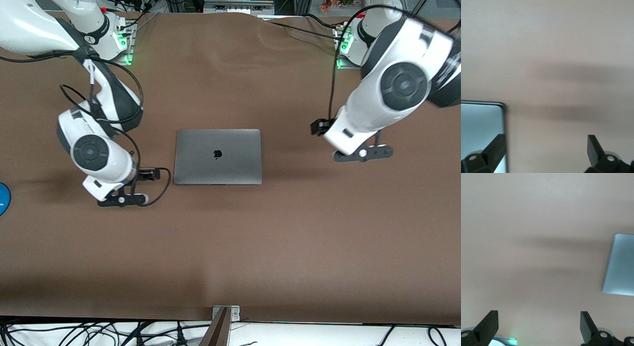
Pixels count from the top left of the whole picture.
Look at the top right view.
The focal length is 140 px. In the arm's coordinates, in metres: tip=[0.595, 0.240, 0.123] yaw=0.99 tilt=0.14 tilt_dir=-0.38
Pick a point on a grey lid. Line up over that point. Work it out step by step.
Grey lid: at (471, 133)
Where the gripper would land: (549, 100)
Offset right in the picture: about -0.165 m
Offset up in the picture: about -0.069 m
Picture right, in the arm's axes = (cos(yaw), sin(yaw)) = (cos(0.99), sin(0.99)) = (0.549, 0.836)
Picture up, in the arm's axes = (-sin(yaw), cos(yaw)) = (-0.836, 0.549)
Move = offset right * picture right + offset up * picture up = -0.165 * (0.549, 0.836) + (-0.069) * (-0.836, 0.549) = (-0.033, -0.176) m
New position = tip + move = (0.595, 0.240) + (-0.033, -0.176) = (0.562, 0.064) m
Length of the move = sqrt((-0.033)^2 + (-0.176)^2) = 0.179 m
Lined up before the move (within 0.02 m)? 0.179 >= 0.02, so no
